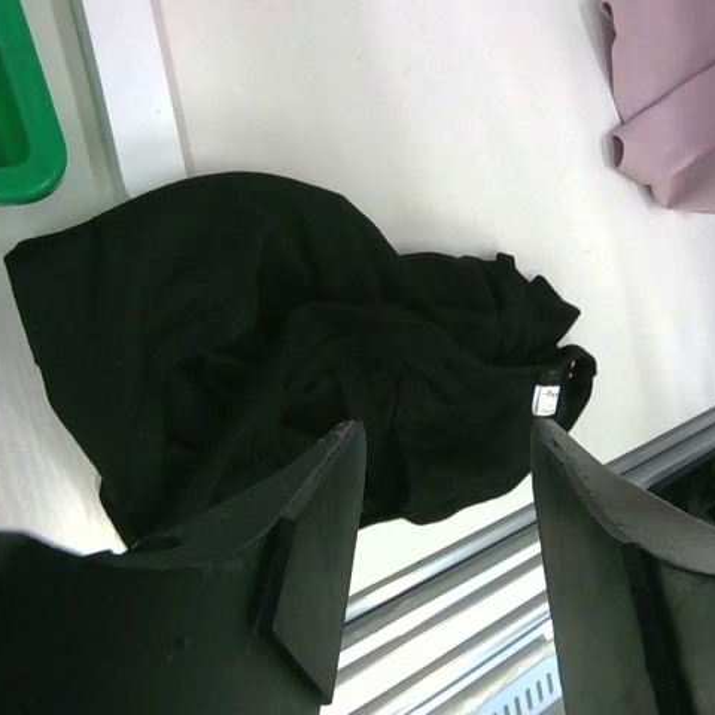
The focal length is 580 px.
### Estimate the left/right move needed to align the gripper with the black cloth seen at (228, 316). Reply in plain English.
Maybe 3.7in to the left.

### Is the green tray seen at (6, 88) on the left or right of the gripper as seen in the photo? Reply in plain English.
That's left.

